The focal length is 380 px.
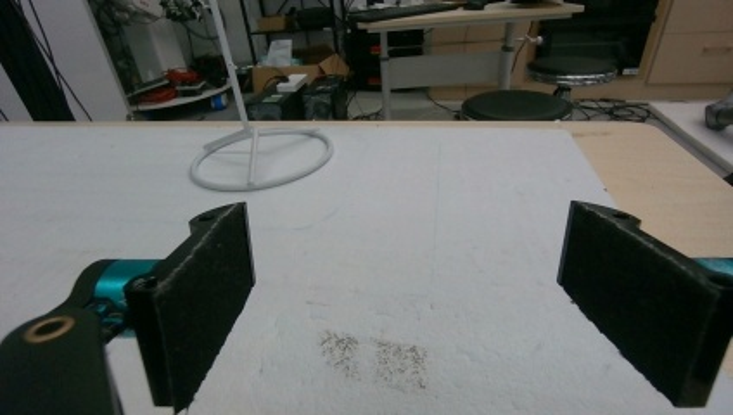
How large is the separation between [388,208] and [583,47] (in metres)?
2.595

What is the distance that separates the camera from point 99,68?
2.285m

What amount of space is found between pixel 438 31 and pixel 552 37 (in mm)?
690

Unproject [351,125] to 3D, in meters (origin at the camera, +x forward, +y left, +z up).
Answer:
(0.427, 0.016, 0.095)

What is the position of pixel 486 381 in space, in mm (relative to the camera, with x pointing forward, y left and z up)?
(157, -51, -73)

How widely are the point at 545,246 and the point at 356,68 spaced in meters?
2.757

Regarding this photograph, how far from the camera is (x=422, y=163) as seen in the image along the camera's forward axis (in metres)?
0.334

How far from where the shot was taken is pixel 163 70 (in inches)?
112.64

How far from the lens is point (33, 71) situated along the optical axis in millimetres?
1182

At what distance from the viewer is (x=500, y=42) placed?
232.7cm

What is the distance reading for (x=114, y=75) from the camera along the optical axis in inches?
95.28

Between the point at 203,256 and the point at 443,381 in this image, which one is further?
the point at 443,381

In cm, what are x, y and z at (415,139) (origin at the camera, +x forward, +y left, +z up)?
(37.9, -5.1, 7.0)

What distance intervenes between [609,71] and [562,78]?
17.3 centimetres

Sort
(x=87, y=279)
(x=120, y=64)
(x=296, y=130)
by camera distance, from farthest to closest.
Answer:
(x=120, y=64), (x=296, y=130), (x=87, y=279)

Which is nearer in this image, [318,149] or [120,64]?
[318,149]

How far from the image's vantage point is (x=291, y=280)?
0.218 m

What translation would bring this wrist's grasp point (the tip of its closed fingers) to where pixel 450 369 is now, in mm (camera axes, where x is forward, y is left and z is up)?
(50, -28, -62)

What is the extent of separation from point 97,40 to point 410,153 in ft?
8.894

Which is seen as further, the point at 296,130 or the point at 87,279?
the point at 296,130

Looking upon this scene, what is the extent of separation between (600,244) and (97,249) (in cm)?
29.5

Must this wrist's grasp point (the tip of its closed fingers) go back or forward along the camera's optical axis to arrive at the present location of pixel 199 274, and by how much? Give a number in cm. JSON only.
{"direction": "back", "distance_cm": 4.0}

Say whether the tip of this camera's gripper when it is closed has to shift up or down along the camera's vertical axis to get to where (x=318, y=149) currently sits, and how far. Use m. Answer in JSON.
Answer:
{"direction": "up", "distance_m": 0.067}

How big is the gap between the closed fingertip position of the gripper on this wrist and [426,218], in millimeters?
153

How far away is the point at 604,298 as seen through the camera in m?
0.083

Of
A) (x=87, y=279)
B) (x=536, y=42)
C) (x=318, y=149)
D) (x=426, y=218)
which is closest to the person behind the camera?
(x=87, y=279)

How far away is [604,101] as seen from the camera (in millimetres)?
2398
